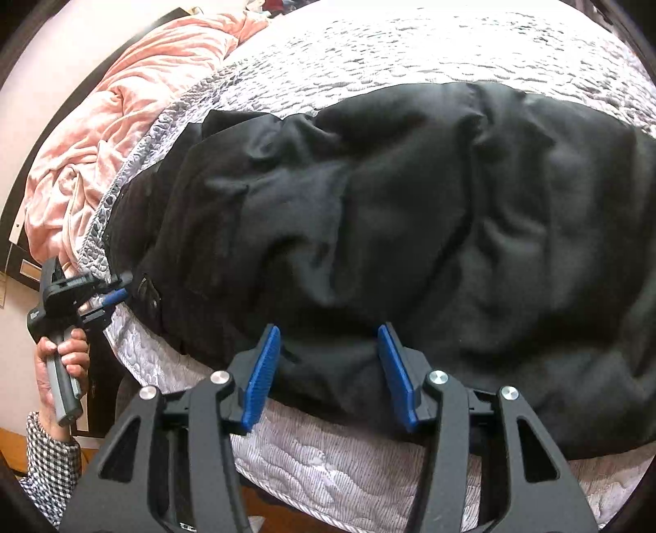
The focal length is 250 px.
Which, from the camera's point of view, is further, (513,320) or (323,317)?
(323,317)

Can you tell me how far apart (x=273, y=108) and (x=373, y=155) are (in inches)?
7.61

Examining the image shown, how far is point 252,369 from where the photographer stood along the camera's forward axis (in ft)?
0.27

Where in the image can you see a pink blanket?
(123, 103)

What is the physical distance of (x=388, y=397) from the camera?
104 mm

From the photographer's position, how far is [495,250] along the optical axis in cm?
10.1

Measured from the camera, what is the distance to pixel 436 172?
0.374ft

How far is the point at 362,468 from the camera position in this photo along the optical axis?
104mm

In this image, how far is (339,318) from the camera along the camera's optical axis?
123 millimetres

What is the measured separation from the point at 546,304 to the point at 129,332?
402mm

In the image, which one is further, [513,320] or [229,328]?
[229,328]

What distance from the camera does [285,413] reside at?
0.13m

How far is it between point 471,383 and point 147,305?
274mm

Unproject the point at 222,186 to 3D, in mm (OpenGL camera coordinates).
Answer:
(-75, 56, -154)

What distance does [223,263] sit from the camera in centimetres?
15.1

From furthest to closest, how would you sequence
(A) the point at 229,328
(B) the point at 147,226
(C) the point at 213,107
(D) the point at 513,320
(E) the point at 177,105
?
(E) the point at 177,105 → (C) the point at 213,107 → (B) the point at 147,226 → (A) the point at 229,328 → (D) the point at 513,320

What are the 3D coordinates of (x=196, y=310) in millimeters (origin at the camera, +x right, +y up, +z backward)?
(-103, -31, -170)

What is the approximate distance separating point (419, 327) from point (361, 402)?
4.5cm

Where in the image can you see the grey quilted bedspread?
(451, 53)
